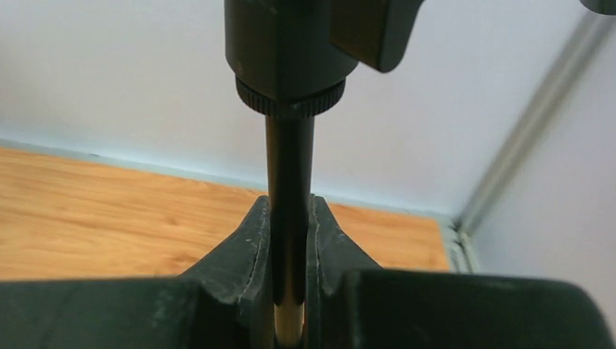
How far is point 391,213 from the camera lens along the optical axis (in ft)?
2.106

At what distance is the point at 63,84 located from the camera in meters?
0.547

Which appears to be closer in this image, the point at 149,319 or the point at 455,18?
the point at 149,319

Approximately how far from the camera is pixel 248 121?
57.4 centimetres

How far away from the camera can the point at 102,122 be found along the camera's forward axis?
1.917 feet

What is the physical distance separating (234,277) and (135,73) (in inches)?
20.93

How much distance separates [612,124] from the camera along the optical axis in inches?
16.85

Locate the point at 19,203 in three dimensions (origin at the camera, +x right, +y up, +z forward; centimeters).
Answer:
(-39.2, -4.0, 51.8)

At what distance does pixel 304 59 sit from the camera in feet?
0.235

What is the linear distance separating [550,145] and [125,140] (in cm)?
59.8

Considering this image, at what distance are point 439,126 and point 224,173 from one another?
1.084 ft

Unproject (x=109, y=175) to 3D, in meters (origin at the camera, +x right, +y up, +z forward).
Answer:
(-0.301, -0.002, 0.585)

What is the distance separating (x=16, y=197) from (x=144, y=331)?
2.057 ft

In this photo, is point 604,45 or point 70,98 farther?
point 70,98

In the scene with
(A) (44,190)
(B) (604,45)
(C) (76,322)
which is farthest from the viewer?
(A) (44,190)

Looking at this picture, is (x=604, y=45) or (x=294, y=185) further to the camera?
(x=604, y=45)

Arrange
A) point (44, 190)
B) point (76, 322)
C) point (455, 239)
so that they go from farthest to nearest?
point (455, 239)
point (44, 190)
point (76, 322)

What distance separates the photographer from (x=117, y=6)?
1.558 ft

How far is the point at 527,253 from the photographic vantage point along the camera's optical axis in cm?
52.7

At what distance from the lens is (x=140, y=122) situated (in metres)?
0.582

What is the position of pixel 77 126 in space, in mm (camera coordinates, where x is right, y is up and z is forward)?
(-355, 74, 591)

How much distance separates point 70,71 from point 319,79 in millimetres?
580

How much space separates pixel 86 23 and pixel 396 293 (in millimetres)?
577
